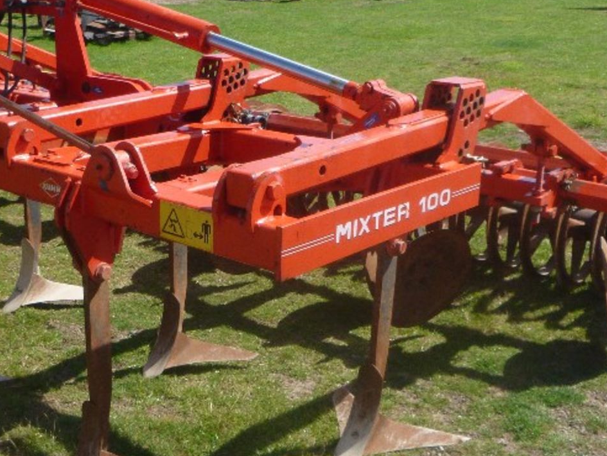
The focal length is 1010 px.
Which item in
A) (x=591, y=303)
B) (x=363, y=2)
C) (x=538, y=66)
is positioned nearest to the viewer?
(x=591, y=303)

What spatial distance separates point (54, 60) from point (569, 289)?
9.79 feet

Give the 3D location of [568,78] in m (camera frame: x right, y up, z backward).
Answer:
(2.90, 1.65, -11.50)

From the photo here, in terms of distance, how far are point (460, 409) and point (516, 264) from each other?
1.69 meters

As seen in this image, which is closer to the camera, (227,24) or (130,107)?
(130,107)

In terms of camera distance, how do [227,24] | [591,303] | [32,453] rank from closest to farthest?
[32,453]
[591,303]
[227,24]

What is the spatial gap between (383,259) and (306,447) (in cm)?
81

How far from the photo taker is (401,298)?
493cm

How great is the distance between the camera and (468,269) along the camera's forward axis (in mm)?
4889

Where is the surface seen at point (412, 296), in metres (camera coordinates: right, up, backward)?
(0.51, -0.33, -4.92)

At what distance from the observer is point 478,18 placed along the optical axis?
57.6ft

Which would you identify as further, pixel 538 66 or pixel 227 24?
pixel 227 24

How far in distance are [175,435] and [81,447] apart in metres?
0.54

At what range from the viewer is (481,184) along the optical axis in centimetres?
469

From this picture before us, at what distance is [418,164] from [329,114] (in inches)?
62.0

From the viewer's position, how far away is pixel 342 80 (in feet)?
13.7

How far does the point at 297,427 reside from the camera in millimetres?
4026

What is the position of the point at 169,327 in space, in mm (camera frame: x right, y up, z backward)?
(-620, -460, -4620)

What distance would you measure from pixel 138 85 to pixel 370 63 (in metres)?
7.67

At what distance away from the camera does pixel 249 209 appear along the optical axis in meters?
2.88

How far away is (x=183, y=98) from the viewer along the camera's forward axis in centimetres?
464

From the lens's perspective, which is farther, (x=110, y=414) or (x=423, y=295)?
(x=423, y=295)

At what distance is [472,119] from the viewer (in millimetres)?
3918
